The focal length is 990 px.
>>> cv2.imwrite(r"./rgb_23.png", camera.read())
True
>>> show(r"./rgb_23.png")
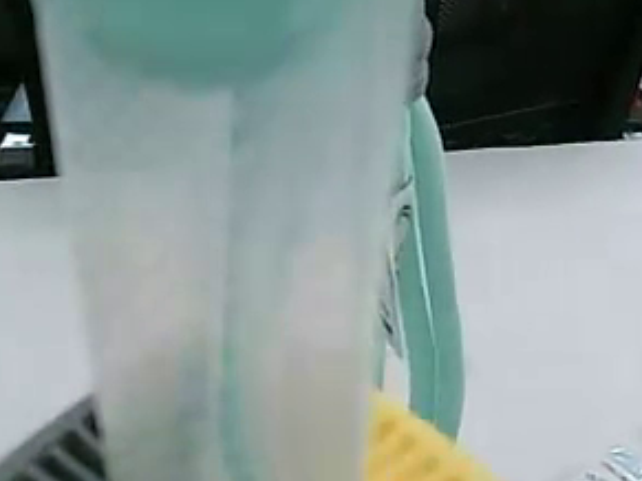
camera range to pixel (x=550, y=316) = 450 millimeters
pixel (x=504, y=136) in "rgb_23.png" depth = 750 millimeters
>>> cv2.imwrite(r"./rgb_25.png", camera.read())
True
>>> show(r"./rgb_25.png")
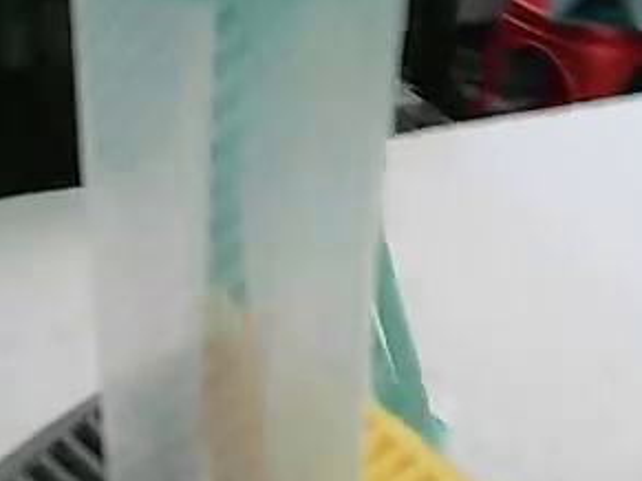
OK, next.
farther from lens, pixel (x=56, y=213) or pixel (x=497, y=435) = pixel (x=56, y=213)
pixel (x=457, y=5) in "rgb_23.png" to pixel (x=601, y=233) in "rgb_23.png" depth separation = 156 millimeters
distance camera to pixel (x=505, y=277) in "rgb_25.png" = 486 millimeters
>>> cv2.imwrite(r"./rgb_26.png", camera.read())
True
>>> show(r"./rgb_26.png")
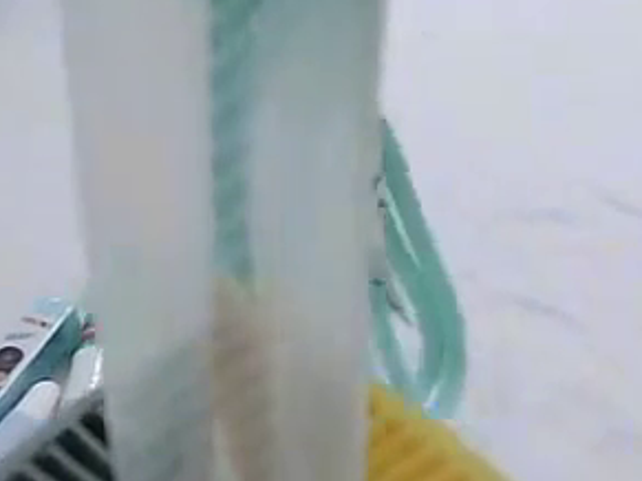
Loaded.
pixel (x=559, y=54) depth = 437 millimeters
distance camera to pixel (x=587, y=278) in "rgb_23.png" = 474 millimeters
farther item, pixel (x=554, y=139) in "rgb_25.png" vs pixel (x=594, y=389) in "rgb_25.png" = pixel (x=554, y=139) in "rgb_25.png"
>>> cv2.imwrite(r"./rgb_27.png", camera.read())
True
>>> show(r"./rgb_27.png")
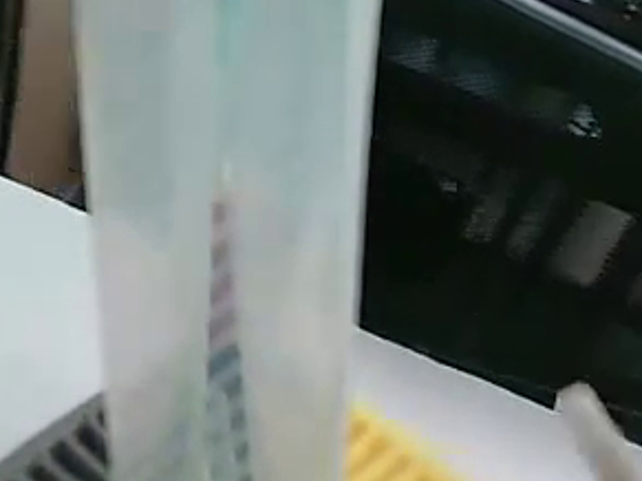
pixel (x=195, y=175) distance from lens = 110 millimeters
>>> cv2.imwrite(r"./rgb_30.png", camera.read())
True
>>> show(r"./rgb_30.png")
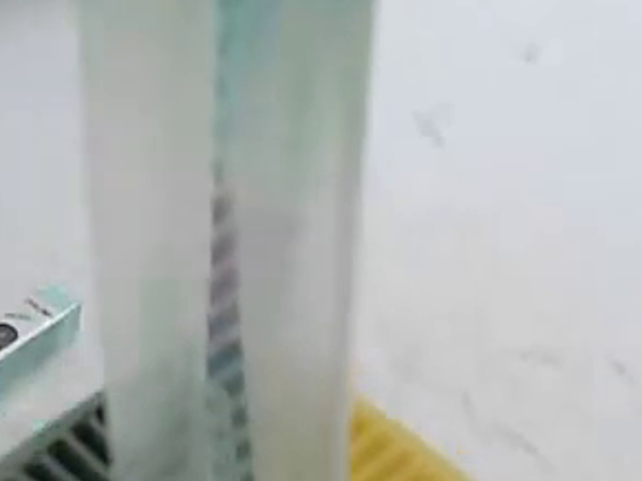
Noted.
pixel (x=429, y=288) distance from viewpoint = 382 millimeters
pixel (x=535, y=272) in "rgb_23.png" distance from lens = 475 millimeters
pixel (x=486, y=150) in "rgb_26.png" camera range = 393 millimeters
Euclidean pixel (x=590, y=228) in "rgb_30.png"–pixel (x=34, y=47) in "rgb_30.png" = 273 millimeters
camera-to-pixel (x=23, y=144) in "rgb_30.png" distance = 409 millimeters
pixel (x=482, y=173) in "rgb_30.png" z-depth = 448 millimeters
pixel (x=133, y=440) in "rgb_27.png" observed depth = 128 millimeters
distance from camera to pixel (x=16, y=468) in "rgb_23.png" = 141 millimeters
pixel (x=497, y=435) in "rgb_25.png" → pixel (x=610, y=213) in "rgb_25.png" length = 186 millimeters
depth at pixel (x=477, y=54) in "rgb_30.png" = 535 millimeters
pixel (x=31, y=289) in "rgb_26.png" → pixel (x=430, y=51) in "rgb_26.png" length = 204 millimeters
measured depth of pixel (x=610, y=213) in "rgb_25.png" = 536 millimeters
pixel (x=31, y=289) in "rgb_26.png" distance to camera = 372 millimeters
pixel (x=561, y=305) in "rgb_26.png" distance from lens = 332 millimeters
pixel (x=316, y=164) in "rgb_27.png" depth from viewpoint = 111 millimeters
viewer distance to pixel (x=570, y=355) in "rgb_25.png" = 439 millimeters
